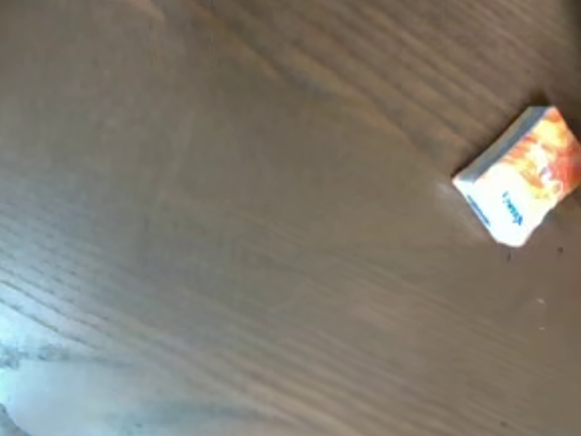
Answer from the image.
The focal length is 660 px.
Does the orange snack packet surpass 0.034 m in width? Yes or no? yes
